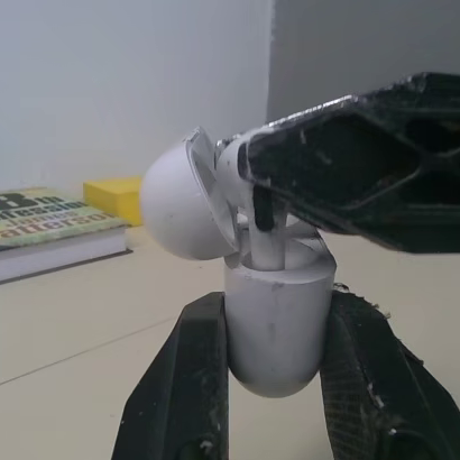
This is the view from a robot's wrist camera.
**Question:** Can you tell how far the lid is from the camera (millimetres)? Return JSON.
**Answer:** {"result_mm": 71}

**Question:** Can you tell how far the white earbud case is from the camera (millimetres)? Return JSON.
**Answer:** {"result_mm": 77}

**Question:** Looking at the picture, what's the actual width of the lid (millimetres)? Return JSON.
**Answer:** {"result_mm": 14}

